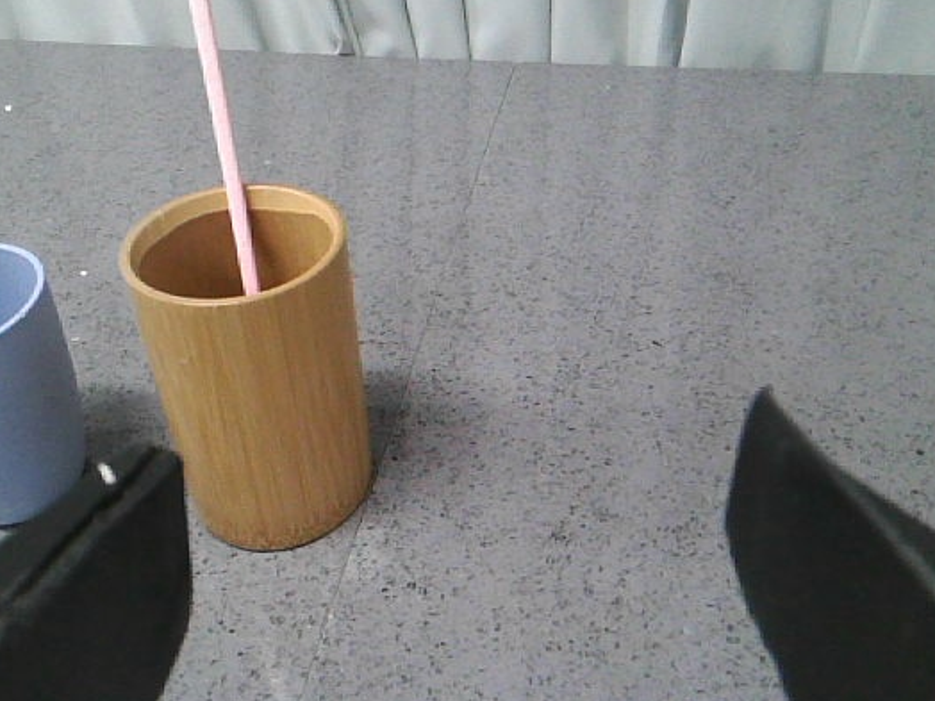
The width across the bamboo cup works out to 8 cm.
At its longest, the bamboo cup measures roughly 13 cm.
